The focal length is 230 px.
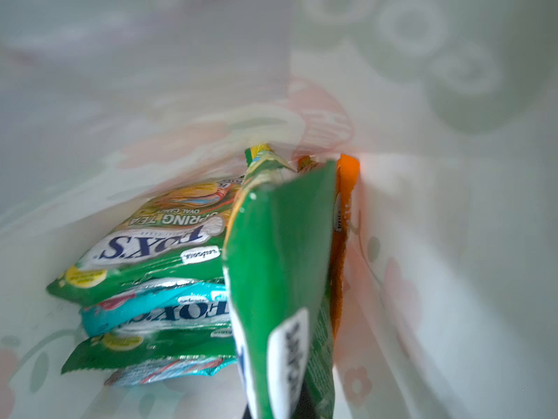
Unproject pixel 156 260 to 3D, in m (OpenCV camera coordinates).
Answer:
(-0.082, 0.032, 0.155)

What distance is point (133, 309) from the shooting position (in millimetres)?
161

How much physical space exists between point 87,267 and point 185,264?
0.215 feet

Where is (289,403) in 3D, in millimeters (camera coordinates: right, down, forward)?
(3, 48, 59)

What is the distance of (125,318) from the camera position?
0.16m

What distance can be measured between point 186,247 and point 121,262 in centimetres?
4.4

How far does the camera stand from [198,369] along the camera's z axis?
0.17 meters

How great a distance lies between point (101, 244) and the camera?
16.4 cm

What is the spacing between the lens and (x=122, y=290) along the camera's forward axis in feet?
0.52

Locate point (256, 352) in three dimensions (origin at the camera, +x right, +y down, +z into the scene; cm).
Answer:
(-0.6, 3.3, 5.6)

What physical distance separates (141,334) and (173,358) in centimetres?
3.0

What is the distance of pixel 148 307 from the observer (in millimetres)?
160

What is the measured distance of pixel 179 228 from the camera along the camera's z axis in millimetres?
166

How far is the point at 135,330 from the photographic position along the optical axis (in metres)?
0.17

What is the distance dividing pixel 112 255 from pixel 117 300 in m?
0.03

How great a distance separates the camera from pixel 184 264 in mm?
154
